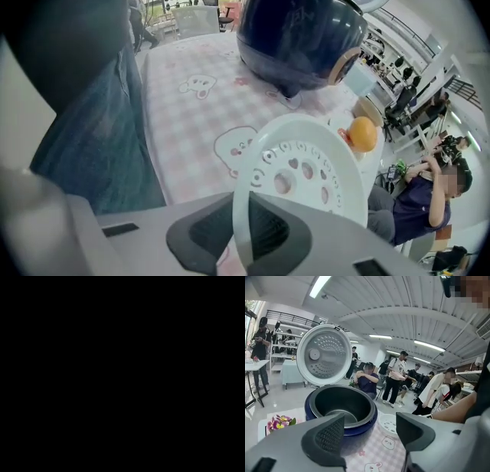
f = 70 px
closest to lens, the inner pot seen at (x=343, y=405) or point (x=415, y=405):
the inner pot seen at (x=343, y=405)
closest to lens, point (x=421, y=335) or point (x=386, y=356):
point (x=421, y=335)
closest to lens, point (x=431, y=367) or point (x=393, y=434):
point (x=393, y=434)
closest to lens, point (x=393, y=327) or point (x=411, y=361):
point (x=393, y=327)
